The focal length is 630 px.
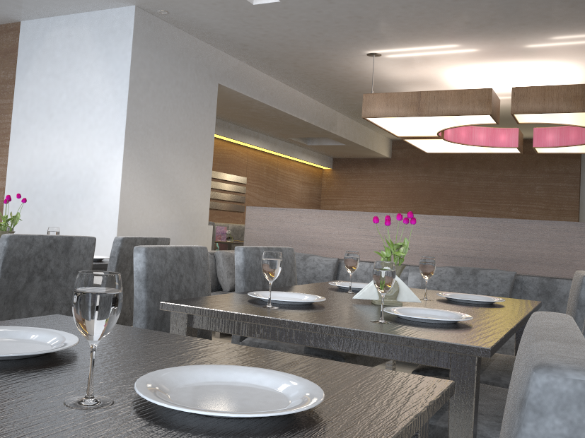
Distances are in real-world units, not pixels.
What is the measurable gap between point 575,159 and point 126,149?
7.50 metres

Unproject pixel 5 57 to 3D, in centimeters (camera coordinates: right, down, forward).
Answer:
(-255, -143, 540)

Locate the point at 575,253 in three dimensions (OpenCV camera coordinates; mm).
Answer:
(1915, 234, 4327)

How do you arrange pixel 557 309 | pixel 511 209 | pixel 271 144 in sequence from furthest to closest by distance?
pixel 511 209
pixel 271 144
pixel 557 309

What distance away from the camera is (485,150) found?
746 cm

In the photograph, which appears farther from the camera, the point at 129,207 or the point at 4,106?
the point at 4,106

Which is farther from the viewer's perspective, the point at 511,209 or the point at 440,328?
the point at 511,209

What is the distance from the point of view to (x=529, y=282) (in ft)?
14.1

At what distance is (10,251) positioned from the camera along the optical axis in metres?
1.98

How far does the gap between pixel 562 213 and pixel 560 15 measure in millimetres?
5871

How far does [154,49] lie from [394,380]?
4616 millimetres

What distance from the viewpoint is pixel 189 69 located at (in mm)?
5474

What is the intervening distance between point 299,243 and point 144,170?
55.2 inches

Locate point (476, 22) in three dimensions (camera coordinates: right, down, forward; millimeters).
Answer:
(1405, -1506, 4761)

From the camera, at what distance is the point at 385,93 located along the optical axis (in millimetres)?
5653

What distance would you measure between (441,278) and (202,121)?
8.56ft

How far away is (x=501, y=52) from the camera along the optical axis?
18.1ft

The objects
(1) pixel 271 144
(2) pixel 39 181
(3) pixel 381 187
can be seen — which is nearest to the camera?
(2) pixel 39 181

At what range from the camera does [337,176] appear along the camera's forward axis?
11413 mm

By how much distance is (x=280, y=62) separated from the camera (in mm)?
6232

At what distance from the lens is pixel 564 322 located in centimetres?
62

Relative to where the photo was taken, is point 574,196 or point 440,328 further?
point 574,196

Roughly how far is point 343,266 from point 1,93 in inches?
132
